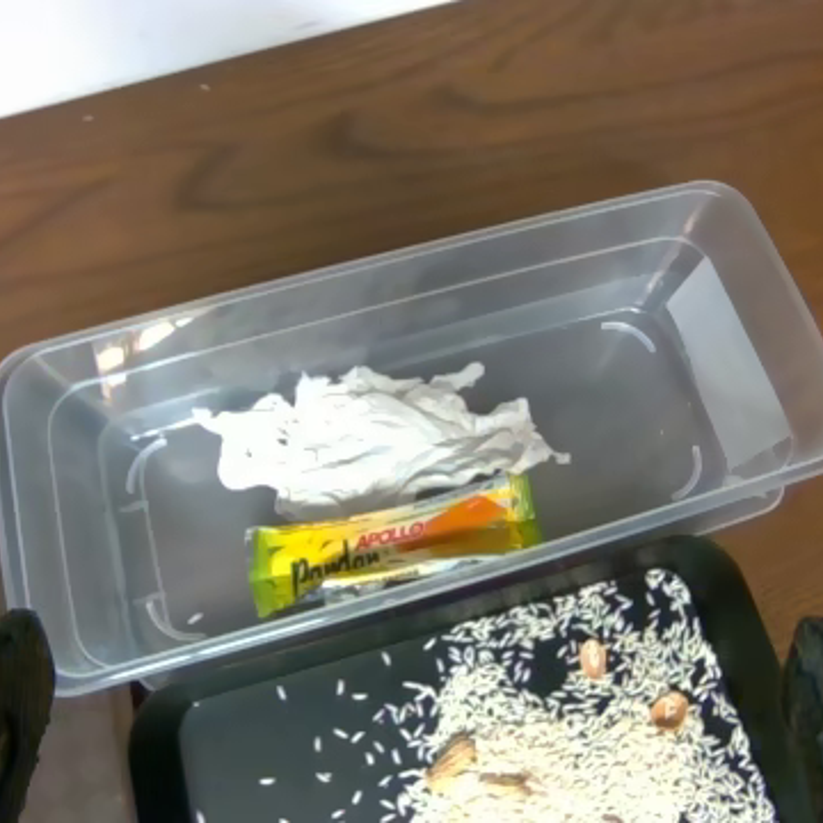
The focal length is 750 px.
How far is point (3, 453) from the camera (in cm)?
27.3
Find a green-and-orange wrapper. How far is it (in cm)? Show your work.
Location: (398, 542)
Edges: (253, 575), (530, 506)
Apparent size = √((530 − 253)² + (575 − 506)²) = 285 px
Real size ≈ 13.3 cm
Distance from the camera = focal length × real size ÷ apparent size = 750 × 13.3 ÷ 285 = 35.0 cm
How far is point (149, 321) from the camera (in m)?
0.297
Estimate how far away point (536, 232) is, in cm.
32.1
